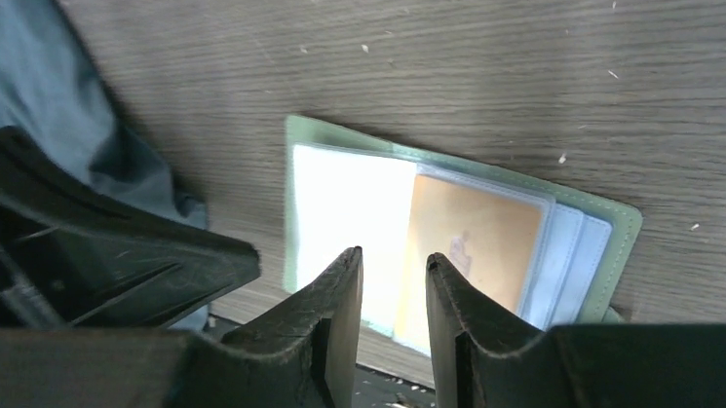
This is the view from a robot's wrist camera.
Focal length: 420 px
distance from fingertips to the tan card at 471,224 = 4 centimetres
